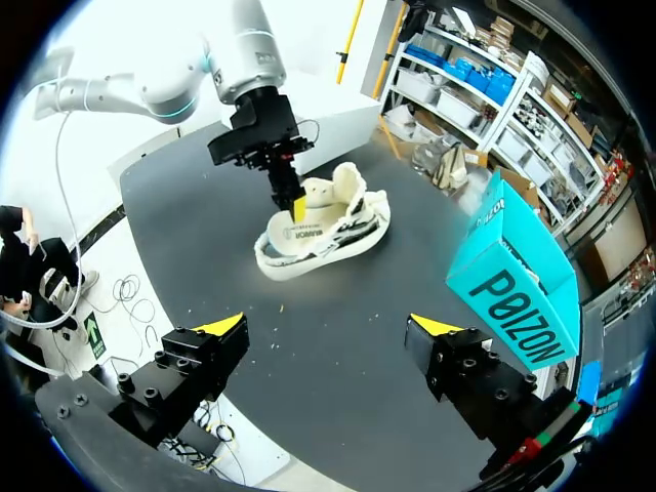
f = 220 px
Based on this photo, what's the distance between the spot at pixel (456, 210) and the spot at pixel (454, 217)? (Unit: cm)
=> Roughly 3.8 centimetres.
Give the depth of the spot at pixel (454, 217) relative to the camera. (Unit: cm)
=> 50.9 centimetres, roughly.
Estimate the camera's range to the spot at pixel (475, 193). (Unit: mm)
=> Approximately 1574 millimetres.
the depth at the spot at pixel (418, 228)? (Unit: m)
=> Its depth is about 0.455 metres.
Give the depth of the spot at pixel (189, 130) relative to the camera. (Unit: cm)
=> I'd say 87.9 centimetres.
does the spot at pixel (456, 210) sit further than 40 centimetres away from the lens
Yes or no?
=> yes
